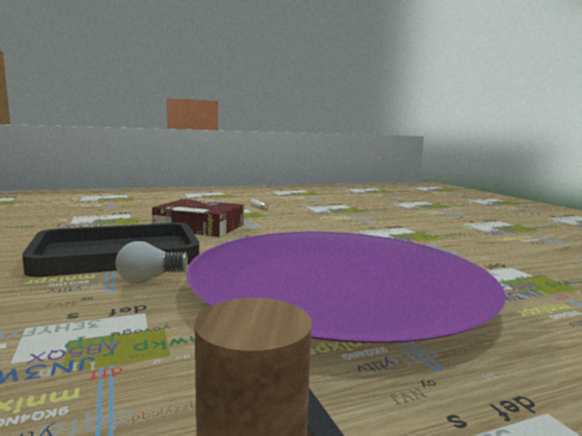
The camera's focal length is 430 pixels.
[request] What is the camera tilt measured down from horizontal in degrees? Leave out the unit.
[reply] 12
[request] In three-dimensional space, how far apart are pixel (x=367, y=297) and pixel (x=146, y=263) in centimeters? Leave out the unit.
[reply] 17.0
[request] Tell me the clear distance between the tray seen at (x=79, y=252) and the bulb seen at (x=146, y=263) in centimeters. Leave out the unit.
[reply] 1.6
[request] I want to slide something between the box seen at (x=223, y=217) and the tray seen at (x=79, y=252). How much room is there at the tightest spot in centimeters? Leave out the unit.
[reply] 1.6
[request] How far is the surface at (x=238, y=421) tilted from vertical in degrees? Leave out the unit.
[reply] 0
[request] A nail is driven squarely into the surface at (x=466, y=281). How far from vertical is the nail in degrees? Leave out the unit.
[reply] 20
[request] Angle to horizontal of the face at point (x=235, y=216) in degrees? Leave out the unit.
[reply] 90
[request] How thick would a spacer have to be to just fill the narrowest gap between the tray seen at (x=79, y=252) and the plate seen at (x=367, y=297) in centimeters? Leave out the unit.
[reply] 2.0
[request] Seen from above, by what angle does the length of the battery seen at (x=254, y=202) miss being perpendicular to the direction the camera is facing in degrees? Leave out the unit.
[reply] 58
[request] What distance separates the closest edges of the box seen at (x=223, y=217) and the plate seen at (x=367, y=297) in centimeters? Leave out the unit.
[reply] 7.1
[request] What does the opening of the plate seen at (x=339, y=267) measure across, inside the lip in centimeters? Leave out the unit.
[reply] 23.3
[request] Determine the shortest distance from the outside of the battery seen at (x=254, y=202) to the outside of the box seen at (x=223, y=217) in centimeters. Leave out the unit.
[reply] 10.1
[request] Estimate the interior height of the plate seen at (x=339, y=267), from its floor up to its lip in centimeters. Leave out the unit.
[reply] 1.4
